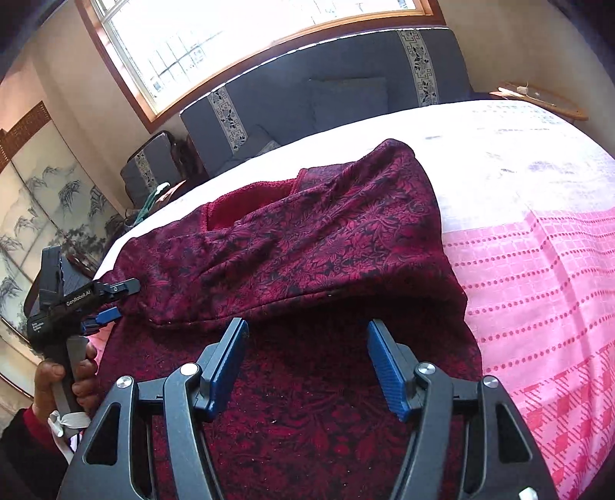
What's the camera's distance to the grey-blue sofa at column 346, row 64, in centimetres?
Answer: 79.2 centimetres
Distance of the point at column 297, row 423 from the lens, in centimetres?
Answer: 11.2 centimetres
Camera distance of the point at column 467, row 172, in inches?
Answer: 7.9 inches
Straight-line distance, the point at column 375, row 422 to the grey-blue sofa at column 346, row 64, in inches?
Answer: 47.8 inches
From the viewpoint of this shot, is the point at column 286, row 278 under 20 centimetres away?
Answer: yes
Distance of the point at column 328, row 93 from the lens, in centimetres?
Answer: 84.6 centimetres
